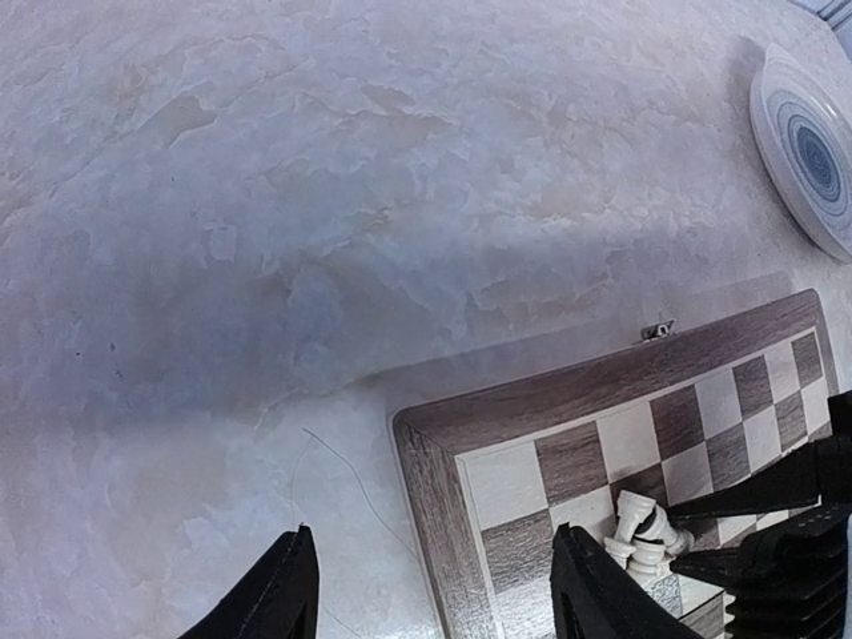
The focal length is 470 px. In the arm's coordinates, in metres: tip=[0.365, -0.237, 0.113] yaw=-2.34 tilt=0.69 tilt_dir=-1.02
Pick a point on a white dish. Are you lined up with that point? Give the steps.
White dish: at (803, 133)
Spot straight below the gripper: (383, 486)
Gap right in the picture ≈ 0.351 m
Gap up in the picture ≈ 0.243 m
Picture right, in the arm's axes = (cos(yaw), sin(yaw)) = (cos(-2.34), sin(-2.34)) = (-0.696, -0.718)
Picture up, in the arm's axes = (-sin(yaw), cos(yaw)) = (0.718, -0.696)
Move = gap right × picture right + gap up × picture up = 0.351 × (-0.696, -0.718) + 0.243 × (0.718, -0.696) = (-0.070, -0.421) m
Goal = tip + move = (0.365, -0.237) + (-0.070, -0.421) = (0.295, -0.658) m
Length of the move = √((-0.070)² + (-0.421)²) = 0.427 m
Lined up (within 0.02 m)? 0.427 ≥ 0.02, so no
